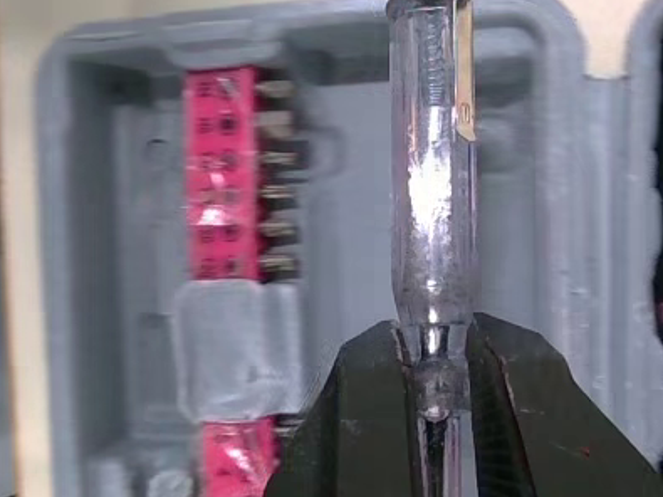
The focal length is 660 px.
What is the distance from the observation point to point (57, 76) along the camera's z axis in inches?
6.12

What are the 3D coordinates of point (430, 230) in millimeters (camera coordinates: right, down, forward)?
(15, -3, 96)

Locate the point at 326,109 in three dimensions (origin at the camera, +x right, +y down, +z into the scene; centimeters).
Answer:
(-0.1, -3.1, 15.0)

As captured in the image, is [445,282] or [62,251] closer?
[445,282]

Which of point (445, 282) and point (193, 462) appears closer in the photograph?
point (445, 282)

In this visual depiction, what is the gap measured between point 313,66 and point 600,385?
9.1 centimetres

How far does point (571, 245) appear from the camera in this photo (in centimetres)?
12.8

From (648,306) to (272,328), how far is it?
79 mm

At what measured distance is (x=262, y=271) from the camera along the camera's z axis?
15.0cm

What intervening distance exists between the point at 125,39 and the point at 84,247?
0.160 feet

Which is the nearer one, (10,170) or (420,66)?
(420,66)

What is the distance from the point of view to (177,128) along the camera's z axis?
0.520 ft

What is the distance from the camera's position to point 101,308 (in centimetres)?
16.2

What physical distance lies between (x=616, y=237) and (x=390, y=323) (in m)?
0.058

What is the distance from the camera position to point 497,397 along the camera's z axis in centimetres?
7.2

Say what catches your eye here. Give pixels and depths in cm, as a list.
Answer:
- tester screwdriver (428, 185): 9.7 cm
- pink bit strips (229, 162): 14.8 cm

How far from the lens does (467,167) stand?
9.8 centimetres

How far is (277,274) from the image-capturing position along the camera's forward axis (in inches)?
5.95
